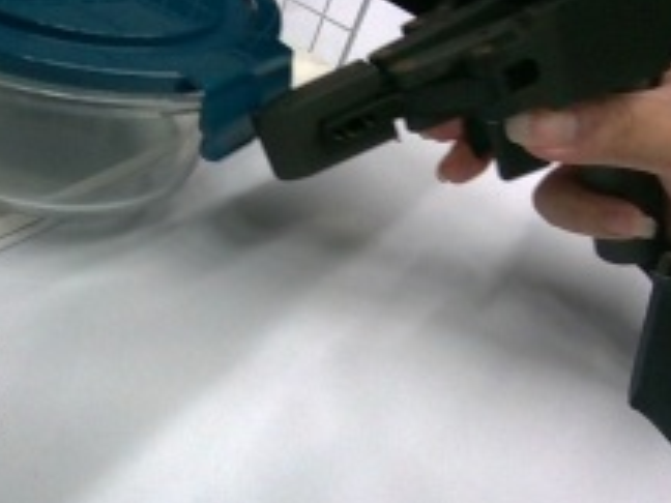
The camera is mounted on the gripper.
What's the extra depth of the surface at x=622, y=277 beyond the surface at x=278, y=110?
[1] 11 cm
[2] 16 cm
[2] 16 cm
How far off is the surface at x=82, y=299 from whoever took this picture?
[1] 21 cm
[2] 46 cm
[1] 21 cm
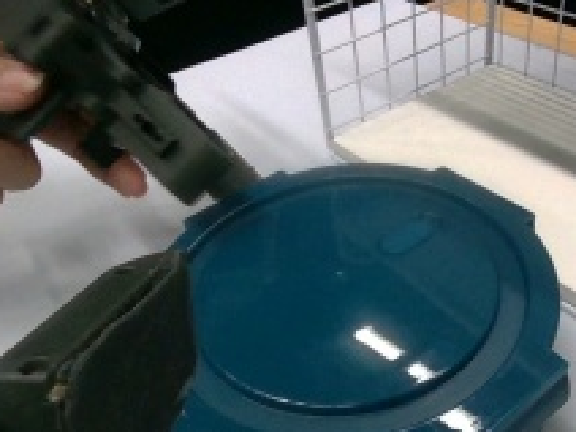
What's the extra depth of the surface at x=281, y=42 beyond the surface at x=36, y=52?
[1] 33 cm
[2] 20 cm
[1] 33 cm
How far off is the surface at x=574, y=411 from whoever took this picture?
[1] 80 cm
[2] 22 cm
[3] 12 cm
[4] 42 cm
[2] 22 cm
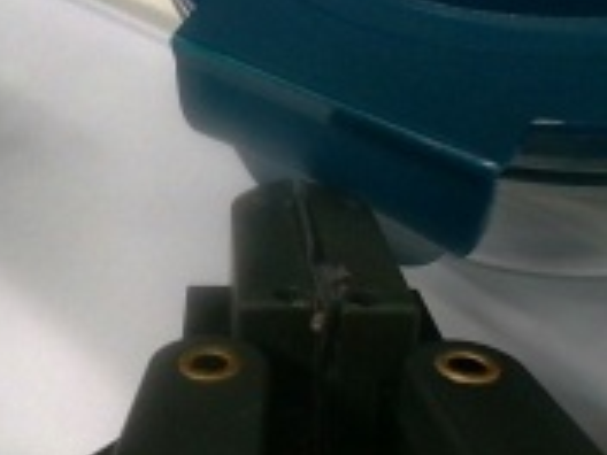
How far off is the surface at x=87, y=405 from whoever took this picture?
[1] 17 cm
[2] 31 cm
[1] 17 cm
